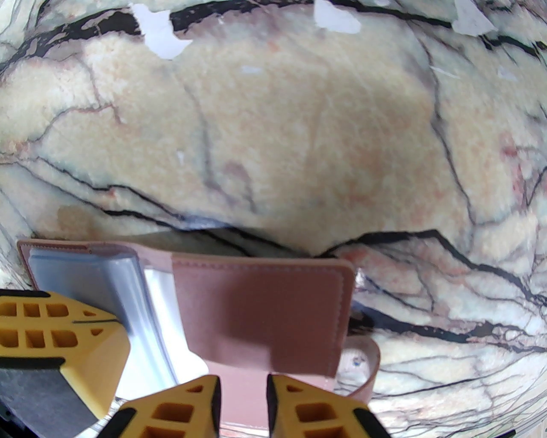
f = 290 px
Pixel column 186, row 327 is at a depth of 0.10 m.
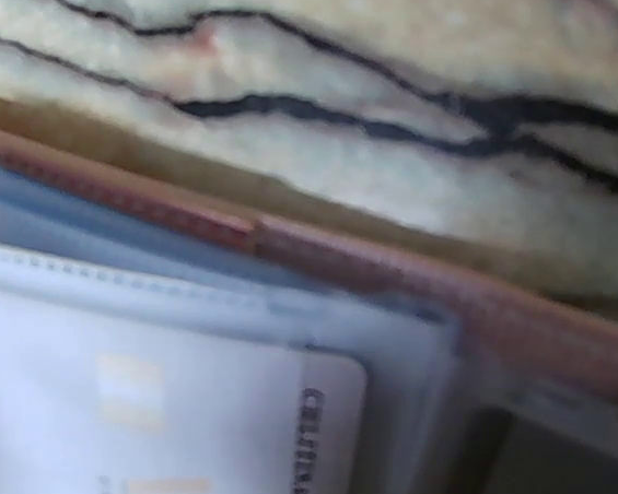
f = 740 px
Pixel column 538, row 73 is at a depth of 0.07 m.
